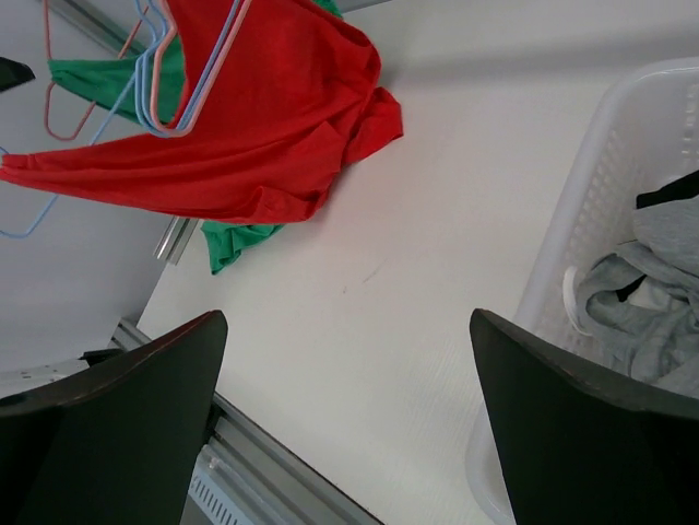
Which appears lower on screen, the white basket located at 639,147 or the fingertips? the fingertips
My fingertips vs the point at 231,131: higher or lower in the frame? lower
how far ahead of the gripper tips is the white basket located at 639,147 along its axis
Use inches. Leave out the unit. 8.1
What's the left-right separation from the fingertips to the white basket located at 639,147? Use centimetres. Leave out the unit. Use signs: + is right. 22.9
